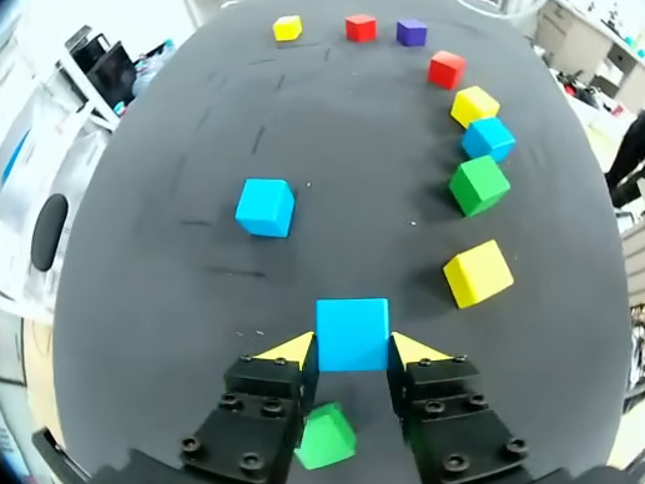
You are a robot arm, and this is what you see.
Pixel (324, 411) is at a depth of 0.130 m.
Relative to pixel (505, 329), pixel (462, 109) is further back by 0.048 m.
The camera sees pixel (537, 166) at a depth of 0.175 m.
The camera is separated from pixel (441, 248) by 0.167 m.
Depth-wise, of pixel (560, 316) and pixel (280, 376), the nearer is pixel (280, 376).
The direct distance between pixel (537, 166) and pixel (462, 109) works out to 0.090 m.
